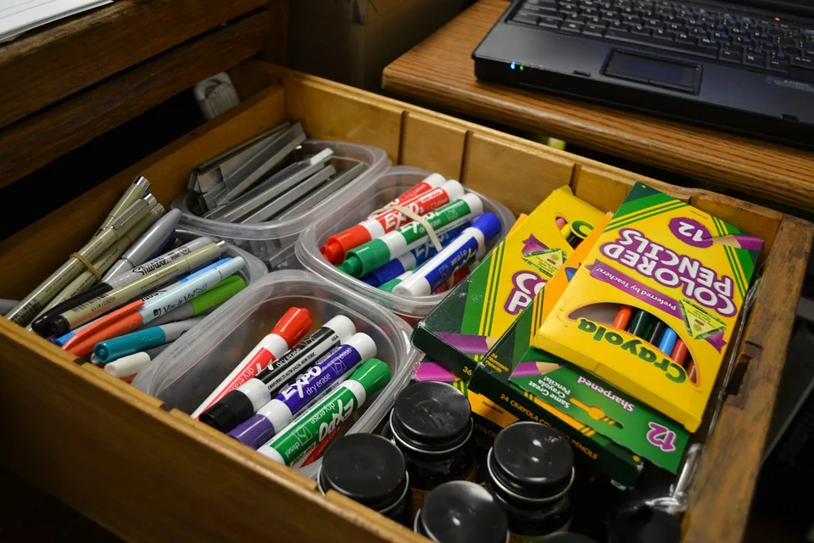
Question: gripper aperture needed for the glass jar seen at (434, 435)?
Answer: 4.9 centimetres.

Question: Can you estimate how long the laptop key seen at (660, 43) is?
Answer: 7.7 centimetres.

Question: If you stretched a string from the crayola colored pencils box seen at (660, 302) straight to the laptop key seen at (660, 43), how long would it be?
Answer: 23.0 centimetres.

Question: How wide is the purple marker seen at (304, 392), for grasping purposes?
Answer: 1.5 centimetres.

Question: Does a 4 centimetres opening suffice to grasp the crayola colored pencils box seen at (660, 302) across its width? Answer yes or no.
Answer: No.

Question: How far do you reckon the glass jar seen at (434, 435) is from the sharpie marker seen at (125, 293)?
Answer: 20.5 centimetres.

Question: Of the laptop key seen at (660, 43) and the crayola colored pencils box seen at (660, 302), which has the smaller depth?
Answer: The crayola colored pencils box.

